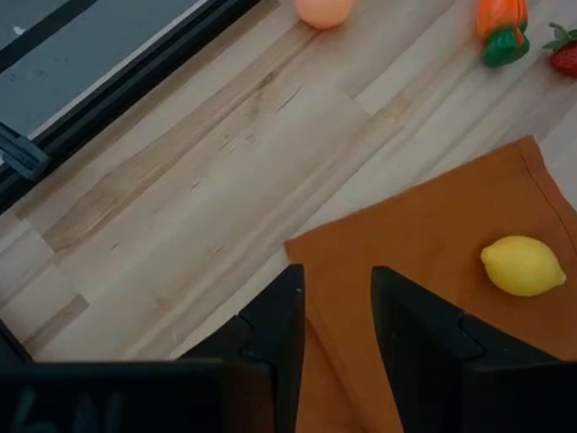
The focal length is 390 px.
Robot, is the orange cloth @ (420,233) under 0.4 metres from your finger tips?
Yes
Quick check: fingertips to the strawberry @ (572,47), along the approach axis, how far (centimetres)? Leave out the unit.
26.7
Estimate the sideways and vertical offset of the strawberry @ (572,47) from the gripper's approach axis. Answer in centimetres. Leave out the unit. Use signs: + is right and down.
22.0, -8.2
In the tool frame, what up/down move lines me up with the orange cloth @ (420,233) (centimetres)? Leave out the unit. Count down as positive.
6.0
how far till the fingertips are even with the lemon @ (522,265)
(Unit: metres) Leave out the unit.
0.150
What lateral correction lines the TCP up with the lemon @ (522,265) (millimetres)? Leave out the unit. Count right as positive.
143
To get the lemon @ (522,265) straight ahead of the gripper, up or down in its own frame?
down
